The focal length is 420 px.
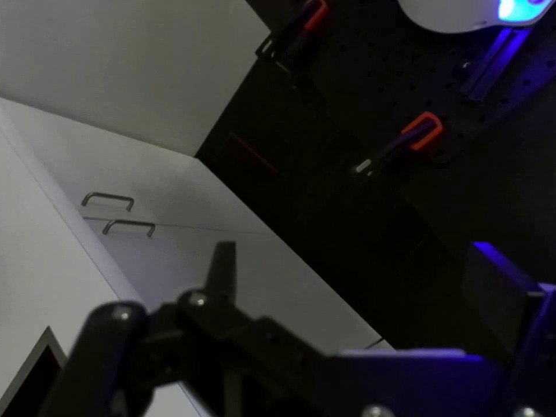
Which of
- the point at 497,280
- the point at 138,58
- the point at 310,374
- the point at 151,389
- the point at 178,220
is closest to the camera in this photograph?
the point at 310,374

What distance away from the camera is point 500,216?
16.70 inches

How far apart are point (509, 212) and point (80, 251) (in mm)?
568

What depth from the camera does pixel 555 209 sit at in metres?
0.400

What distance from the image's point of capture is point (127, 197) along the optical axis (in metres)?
0.863

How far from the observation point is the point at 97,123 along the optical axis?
115.1 cm

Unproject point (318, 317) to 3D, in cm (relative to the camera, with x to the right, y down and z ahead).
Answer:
(9.2, 25.2, 98.1)

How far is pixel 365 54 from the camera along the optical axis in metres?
0.501

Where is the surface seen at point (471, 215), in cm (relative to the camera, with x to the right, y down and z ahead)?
(19.7, 0.7, 43.8)

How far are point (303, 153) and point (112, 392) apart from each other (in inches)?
52.86

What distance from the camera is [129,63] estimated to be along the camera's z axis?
110.8cm

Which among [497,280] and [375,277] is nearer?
[497,280]

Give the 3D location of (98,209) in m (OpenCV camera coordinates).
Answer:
(-0.329, 0.003, 0.775)

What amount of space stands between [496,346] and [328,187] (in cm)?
63.1

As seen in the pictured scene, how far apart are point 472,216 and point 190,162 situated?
1149mm

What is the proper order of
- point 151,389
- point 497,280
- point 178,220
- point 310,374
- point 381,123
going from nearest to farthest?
point 310,374 < point 151,389 < point 497,280 < point 381,123 < point 178,220

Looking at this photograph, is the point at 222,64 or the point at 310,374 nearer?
the point at 310,374

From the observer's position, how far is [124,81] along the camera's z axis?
3.714ft

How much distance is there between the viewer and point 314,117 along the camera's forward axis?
139.5cm

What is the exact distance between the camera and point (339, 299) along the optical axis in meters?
1.198

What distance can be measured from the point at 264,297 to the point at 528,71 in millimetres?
633

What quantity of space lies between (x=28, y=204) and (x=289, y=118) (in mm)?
909
